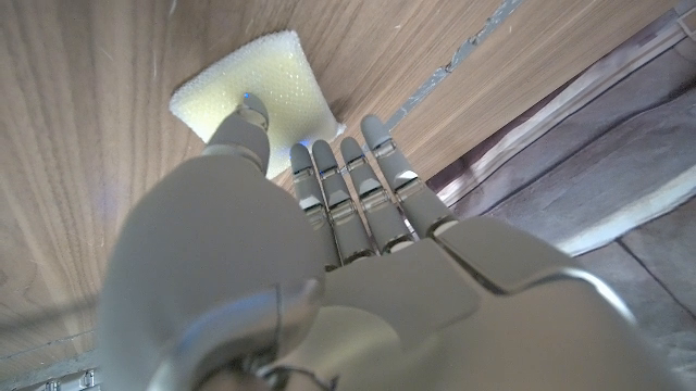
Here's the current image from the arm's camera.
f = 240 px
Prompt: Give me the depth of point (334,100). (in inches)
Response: I'd say 7.3 in.

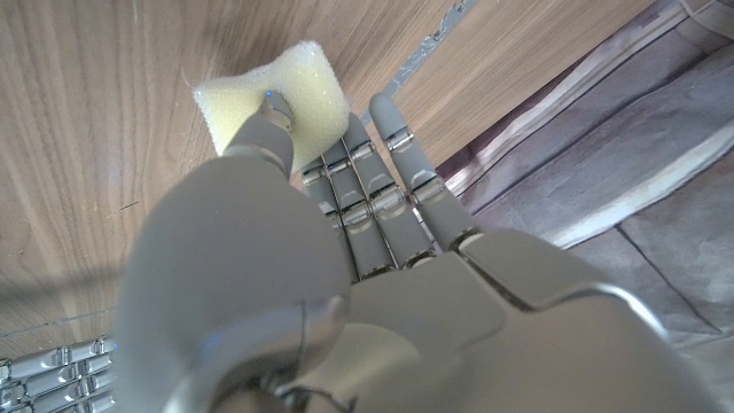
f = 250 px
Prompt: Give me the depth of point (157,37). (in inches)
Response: I'd say 5.7 in.

